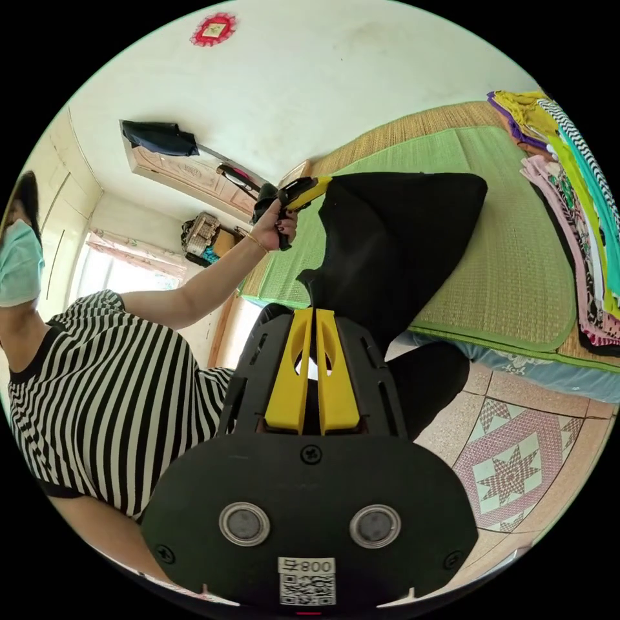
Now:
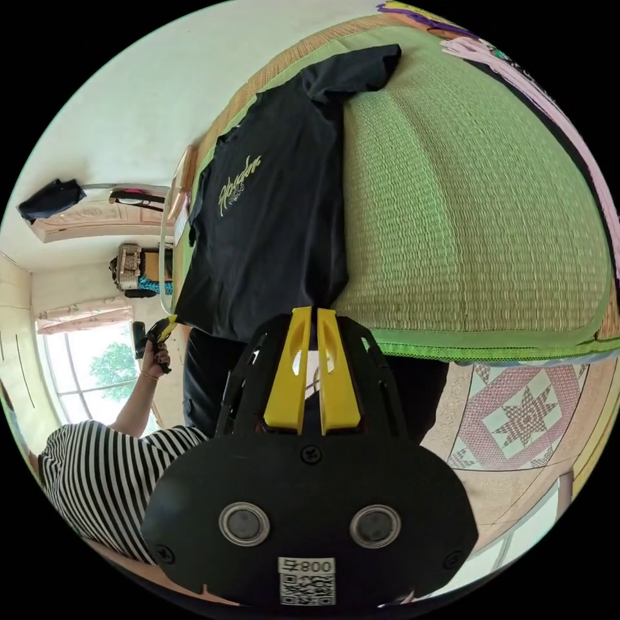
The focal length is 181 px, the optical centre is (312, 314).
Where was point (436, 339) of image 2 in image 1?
[469, 332]
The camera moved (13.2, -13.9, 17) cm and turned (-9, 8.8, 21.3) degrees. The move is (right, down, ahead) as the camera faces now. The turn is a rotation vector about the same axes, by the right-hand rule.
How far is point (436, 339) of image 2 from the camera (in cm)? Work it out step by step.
Same point in image 1: (469, 332)
Lens distortion: too large to triangulate
Estimated depth: about 14.1 cm
